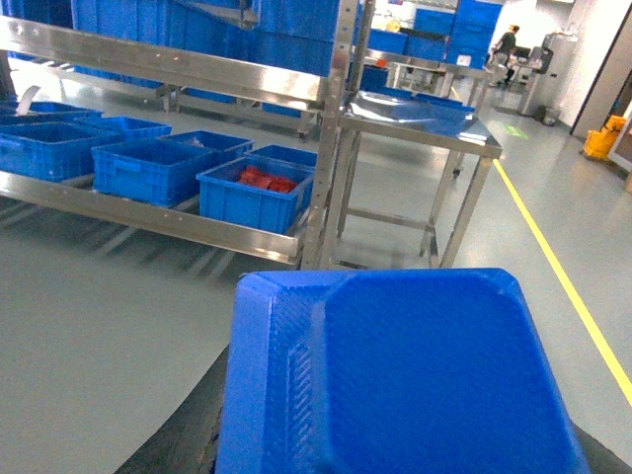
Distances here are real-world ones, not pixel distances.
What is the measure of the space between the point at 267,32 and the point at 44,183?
1.027 meters

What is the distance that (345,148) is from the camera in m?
1.403

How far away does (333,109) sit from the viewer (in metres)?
1.297

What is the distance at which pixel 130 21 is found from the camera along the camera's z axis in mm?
1225

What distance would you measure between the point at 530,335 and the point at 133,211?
161.1 cm

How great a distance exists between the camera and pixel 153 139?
1.859 metres

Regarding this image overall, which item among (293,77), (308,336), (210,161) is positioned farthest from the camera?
(210,161)

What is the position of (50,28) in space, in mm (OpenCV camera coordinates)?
(-839, -669, 1219)

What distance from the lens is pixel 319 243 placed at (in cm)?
160.5

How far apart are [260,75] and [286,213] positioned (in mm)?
459

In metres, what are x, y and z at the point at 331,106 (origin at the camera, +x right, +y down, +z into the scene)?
(0.018, -0.455, 1.293)

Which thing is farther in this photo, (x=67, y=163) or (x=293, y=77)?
(x=67, y=163)

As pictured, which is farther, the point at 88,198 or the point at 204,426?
the point at 88,198

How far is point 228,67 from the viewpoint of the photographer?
1169 millimetres

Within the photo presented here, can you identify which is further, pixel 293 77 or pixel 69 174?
pixel 69 174

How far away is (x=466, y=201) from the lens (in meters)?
1.406

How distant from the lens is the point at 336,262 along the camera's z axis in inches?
66.59

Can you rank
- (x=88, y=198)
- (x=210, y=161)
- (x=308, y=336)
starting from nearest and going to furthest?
(x=308, y=336) → (x=88, y=198) → (x=210, y=161)

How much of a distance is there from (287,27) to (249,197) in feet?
2.336

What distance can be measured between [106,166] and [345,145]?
0.898 metres

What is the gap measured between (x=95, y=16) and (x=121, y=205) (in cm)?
61.7

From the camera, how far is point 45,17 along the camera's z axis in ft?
4.353

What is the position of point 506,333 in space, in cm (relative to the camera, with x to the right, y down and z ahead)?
(2.7, 1.3, 6.1)
